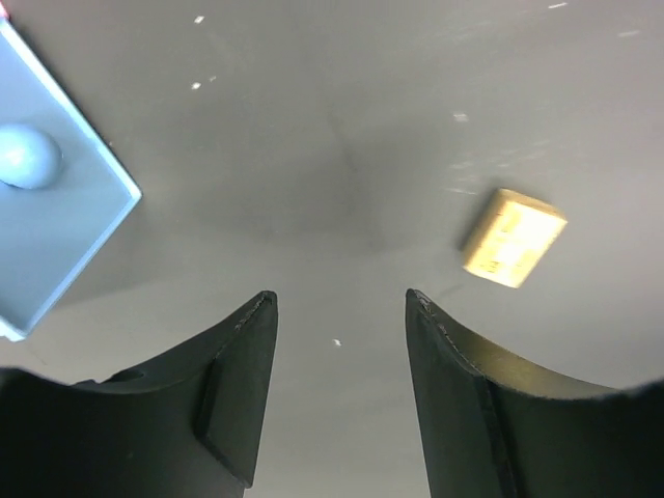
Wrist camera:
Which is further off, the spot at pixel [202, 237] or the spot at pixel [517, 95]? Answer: The spot at pixel [202, 237].
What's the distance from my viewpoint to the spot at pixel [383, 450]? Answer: 0.250 m.
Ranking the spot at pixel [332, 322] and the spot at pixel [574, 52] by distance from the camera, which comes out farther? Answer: The spot at pixel [332, 322].
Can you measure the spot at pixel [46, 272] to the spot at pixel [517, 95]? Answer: 0.159 m.
